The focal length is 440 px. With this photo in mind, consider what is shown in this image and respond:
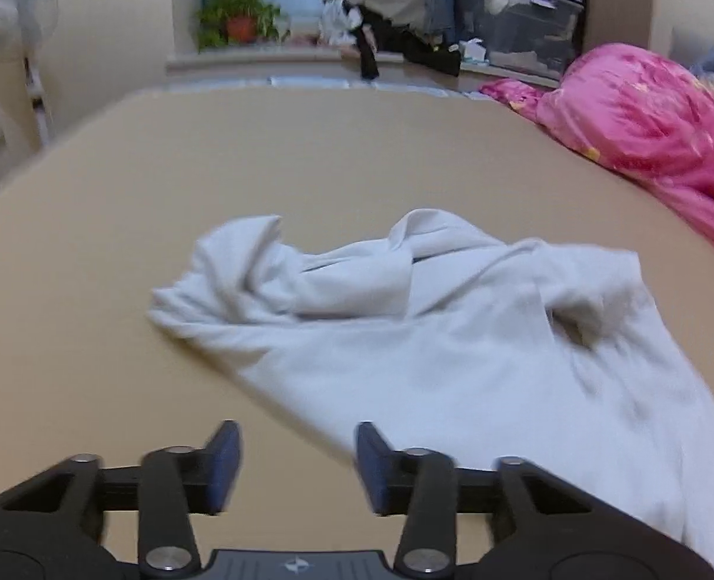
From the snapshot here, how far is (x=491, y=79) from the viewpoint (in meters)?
1.92

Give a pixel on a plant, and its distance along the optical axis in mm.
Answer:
[240,21], 1910 mm

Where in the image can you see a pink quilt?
(666, 127)

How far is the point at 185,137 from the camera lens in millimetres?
991

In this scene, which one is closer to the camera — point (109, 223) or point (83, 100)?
point (109, 223)

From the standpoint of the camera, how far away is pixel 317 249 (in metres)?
0.61

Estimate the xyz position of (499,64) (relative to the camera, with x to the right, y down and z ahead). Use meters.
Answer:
(0.730, -1.124, 1.905)

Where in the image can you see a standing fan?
[13, 15]

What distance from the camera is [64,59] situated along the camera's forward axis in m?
1.51

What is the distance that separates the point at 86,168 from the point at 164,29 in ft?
3.99

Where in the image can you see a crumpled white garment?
(443, 339)

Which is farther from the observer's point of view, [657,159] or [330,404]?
[657,159]

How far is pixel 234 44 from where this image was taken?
1.97m

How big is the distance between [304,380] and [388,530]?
6.26 inches

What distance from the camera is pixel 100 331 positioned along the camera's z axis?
442 mm

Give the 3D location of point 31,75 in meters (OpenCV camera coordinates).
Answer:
(-1.399, -1.021, 1.390)

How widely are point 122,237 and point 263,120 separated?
63.4 centimetres

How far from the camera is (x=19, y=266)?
0.53 metres

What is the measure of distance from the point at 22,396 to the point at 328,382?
32.4 centimetres

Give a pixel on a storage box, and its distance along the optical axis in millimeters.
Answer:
[513, 21], 1758 millimeters

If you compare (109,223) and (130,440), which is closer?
(130,440)

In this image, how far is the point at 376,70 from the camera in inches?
72.90
